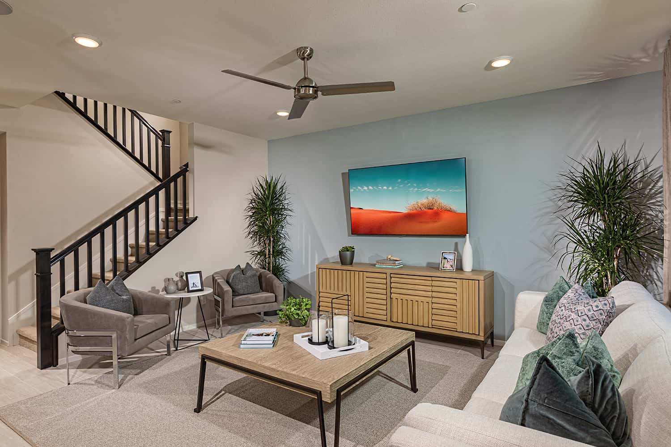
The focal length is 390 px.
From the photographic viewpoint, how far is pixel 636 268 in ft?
11.2

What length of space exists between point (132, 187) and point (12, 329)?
6.92 ft

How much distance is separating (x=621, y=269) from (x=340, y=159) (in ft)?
11.0

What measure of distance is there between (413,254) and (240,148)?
115 inches

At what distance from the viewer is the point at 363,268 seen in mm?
4578

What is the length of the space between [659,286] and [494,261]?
1380 mm

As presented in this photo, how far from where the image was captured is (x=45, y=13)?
7.74 feet

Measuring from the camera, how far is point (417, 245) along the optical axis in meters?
4.71

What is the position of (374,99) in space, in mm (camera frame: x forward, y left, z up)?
(4051, -406, 1293)

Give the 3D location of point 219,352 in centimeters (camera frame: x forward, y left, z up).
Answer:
(264, 79, -88)

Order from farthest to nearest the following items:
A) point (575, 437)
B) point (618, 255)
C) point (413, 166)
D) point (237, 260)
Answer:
point (237, 260) > point (413, 166) > point (618, 255) > point (575, 437)

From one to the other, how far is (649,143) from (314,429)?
3.66m

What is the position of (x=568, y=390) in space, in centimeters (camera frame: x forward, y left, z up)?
(129, -77, -55)

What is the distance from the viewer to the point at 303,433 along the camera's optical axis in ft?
8.14

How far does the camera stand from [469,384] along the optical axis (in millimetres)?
3203

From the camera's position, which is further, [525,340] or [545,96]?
[545,96]

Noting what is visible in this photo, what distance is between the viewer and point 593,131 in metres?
3.66

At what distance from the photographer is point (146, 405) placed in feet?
9.40

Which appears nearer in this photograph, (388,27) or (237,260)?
(388,27)

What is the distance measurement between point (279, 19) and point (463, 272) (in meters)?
2.97

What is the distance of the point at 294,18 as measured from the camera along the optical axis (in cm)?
246

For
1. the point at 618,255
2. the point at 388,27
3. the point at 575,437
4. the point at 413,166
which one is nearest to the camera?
the point at 575,437

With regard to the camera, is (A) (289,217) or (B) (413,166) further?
(A) (289,217)
